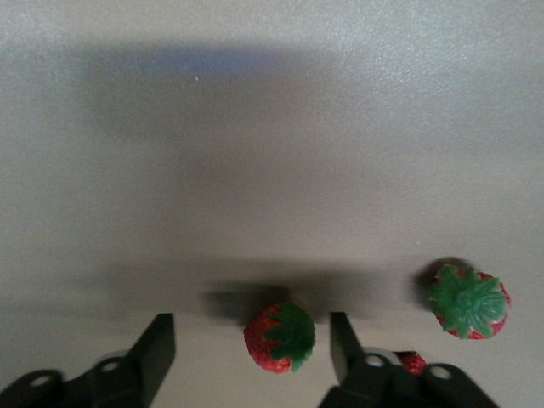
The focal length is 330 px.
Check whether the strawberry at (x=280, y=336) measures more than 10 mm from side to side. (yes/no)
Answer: yes
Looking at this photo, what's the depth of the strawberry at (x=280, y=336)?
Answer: Estimated at 146 mm.
